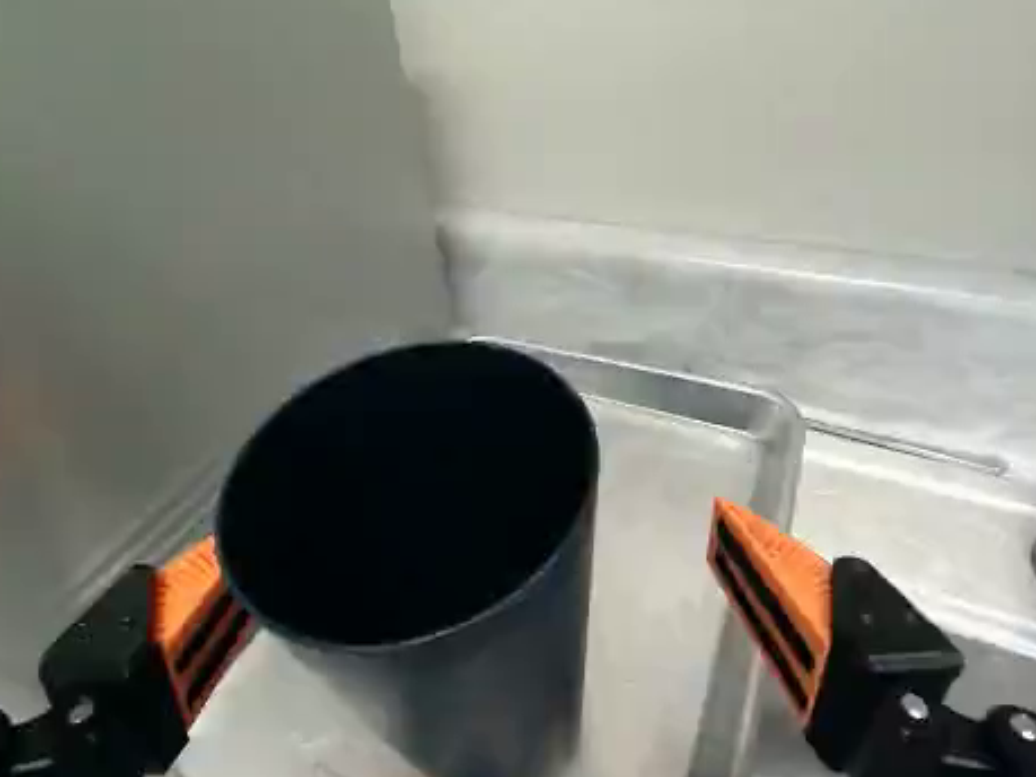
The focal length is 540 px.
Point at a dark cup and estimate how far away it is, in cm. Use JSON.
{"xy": [405, 518], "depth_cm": 18.4}
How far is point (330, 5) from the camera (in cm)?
23.6
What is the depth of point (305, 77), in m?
0.23
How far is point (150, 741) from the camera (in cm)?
11.3
